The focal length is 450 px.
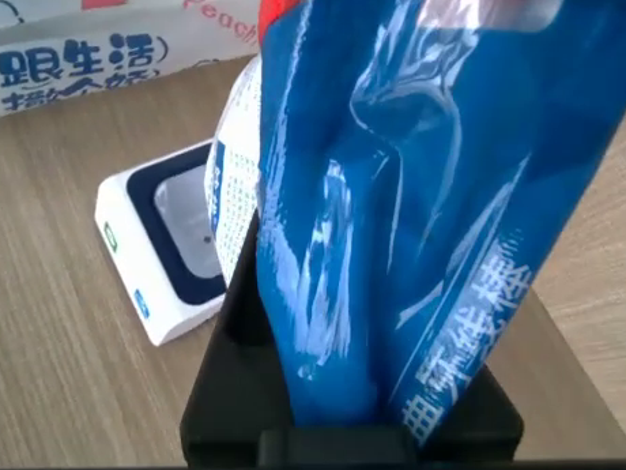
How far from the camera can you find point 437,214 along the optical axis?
0.201ft

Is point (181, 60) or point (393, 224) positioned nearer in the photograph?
point (393, 224)

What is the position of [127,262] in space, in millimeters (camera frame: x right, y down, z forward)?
(-103, 15, 240)

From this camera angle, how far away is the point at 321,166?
0.065 m

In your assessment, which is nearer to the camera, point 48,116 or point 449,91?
point 449,91

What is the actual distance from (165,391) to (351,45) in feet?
0.801

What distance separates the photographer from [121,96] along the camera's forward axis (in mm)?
314

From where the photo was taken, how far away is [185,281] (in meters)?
0.229

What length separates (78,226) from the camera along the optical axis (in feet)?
0.875

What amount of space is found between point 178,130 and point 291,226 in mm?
282

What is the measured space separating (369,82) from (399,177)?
0.045ft

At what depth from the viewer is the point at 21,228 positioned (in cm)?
25.3

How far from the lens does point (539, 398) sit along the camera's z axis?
1.176 feet

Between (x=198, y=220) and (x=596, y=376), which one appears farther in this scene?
(x=596, y=376)

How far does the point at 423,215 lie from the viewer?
6.2 centimetres

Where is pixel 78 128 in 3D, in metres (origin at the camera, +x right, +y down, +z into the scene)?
(-0.160, -0.073, 0.291)

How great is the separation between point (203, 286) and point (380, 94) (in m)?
0.190
